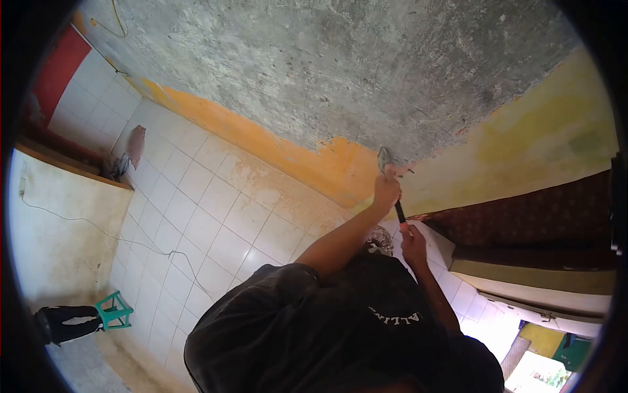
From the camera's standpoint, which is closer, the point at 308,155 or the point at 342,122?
the point at 342,122

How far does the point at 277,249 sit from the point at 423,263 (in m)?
1.115

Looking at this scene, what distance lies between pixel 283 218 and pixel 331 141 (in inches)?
35.87

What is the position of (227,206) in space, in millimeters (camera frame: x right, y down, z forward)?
(-708, 29, 1470)

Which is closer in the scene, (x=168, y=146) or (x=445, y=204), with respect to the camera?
(x=445, y=204)

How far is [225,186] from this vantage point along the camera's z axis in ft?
4.899

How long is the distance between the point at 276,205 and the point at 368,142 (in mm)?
1064

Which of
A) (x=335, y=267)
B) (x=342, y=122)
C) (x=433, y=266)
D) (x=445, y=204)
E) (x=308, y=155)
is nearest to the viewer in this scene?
(x=335, y=267)

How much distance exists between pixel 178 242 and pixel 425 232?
6.830ft

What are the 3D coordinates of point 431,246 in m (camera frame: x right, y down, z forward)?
(0.962, 0.363, 1.475)

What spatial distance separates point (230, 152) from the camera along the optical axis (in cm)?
155.3

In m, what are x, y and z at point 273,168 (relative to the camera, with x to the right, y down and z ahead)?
(-0.341, -0.264, 1.512)

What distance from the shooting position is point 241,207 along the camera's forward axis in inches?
57.89

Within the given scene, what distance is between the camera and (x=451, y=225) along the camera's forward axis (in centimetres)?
135.2

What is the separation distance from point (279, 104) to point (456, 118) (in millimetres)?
500

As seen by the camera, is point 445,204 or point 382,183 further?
point 445,204

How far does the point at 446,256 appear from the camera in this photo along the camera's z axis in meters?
1.474

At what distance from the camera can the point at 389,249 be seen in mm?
1423

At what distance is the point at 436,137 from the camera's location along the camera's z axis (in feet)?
1.102

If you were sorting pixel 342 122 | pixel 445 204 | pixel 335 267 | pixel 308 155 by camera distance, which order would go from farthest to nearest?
1. pixel 308 155
2. pixel 445 204
3. pixel 342 122
4. pixel 335 267

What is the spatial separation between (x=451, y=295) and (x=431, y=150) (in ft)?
5.768

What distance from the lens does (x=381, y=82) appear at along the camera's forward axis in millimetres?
297

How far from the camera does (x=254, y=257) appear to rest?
1.416 meters
